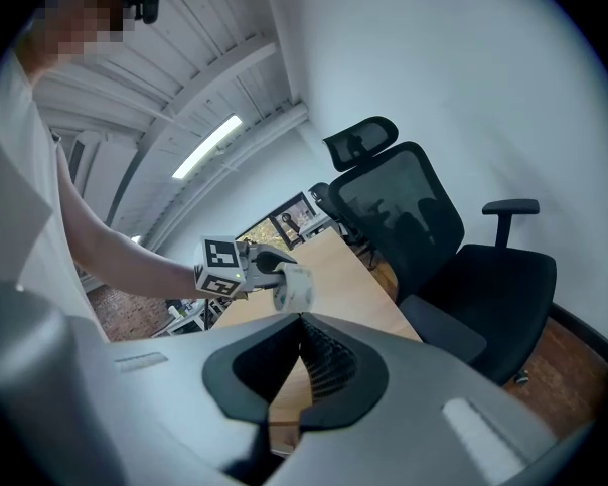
In this image, the depth of point (273, 198) is roughly 313 centimetres.
Going straight from point (364, 207) to point (273, 198) covers 287 centimetres.
For point (172, 254) versus point (193, 179), closer to the camera is point (193, 179).
